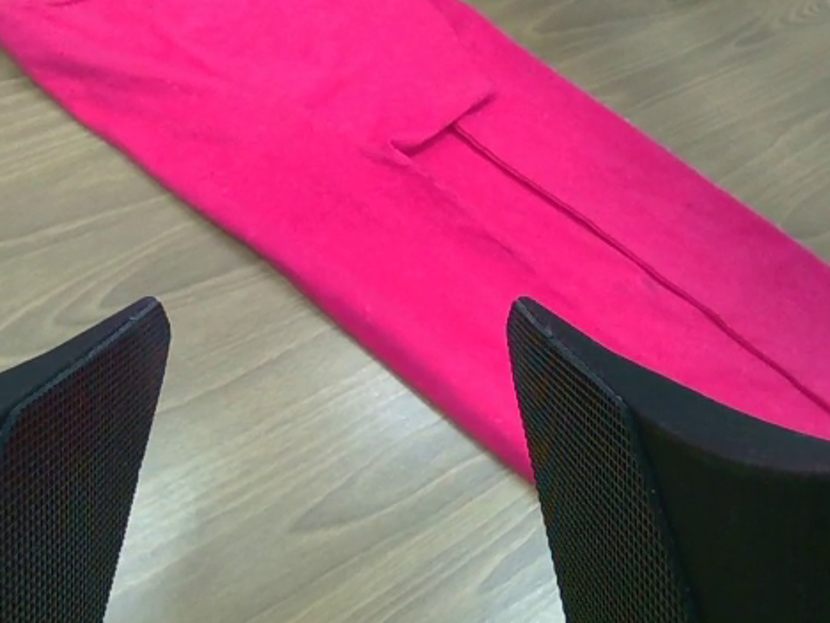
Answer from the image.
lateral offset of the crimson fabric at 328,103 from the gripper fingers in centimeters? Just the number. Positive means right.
-1.5
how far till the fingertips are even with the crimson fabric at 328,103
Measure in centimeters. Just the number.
25.6
